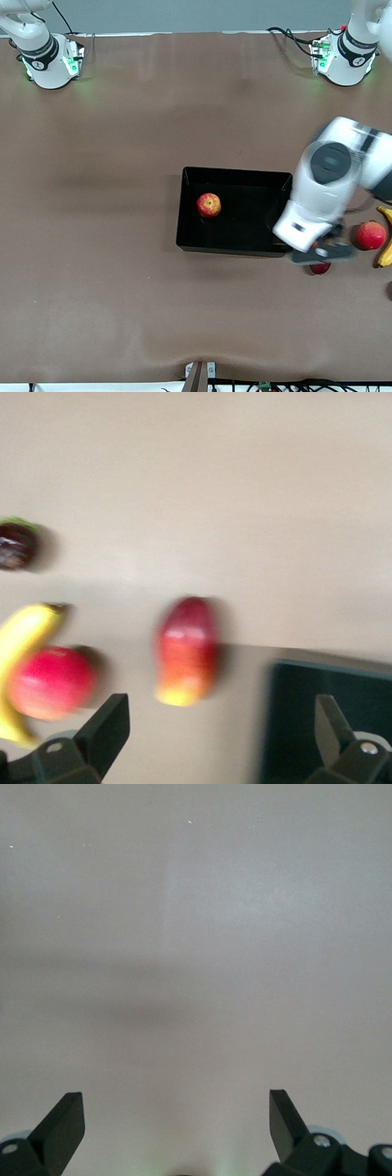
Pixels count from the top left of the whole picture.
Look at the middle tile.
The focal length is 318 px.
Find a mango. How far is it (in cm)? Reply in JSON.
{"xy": [186, 650], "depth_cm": 31.6}
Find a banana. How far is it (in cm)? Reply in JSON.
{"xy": [11, 662], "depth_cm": 37.6}
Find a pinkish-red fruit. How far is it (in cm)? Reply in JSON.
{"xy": [51, 682], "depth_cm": 33.5}
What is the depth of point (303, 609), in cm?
35.5
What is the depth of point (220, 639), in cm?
37.0
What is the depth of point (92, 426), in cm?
39.0
